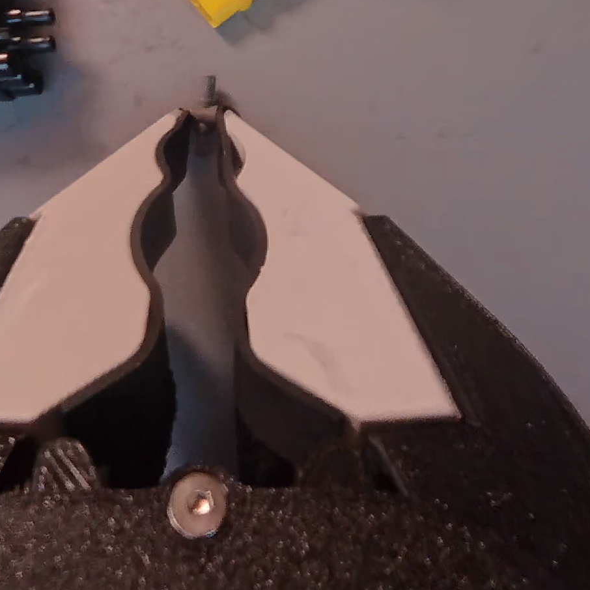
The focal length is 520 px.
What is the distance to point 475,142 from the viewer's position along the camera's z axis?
153mm

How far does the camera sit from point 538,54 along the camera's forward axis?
152 mm

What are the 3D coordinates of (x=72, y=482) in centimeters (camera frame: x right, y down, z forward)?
(-2.5, 1.9, 6.0)

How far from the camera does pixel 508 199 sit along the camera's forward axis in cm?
15.6

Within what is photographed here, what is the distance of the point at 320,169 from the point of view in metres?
0.15

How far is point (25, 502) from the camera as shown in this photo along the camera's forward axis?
5.5cm

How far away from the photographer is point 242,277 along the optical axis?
15.1 centimetres

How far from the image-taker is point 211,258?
15.0 cm

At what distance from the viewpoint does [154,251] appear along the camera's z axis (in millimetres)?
97

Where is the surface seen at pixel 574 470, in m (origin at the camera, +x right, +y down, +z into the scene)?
(0.030, 0.018, 0.071)

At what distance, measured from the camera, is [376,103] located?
0.491ft
